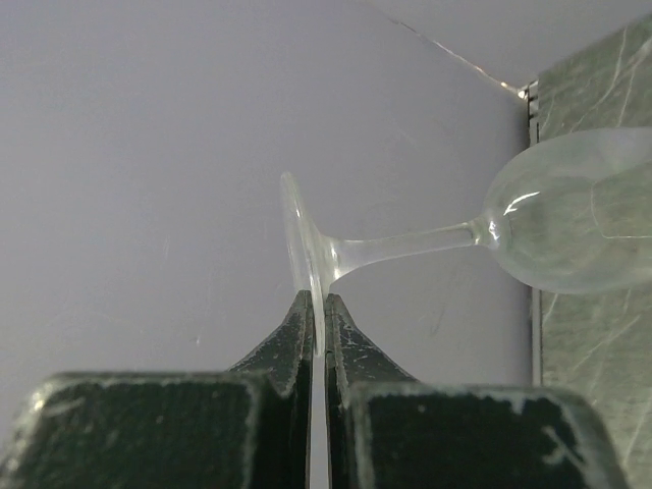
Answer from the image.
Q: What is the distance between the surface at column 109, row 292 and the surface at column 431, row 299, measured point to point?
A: about 33.1 cm
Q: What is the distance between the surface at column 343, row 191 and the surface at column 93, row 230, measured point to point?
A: about 23.7 cm
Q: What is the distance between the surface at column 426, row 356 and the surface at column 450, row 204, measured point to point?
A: about 19.2 cm
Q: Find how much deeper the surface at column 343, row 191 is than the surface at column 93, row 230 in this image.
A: about 12.7 cm
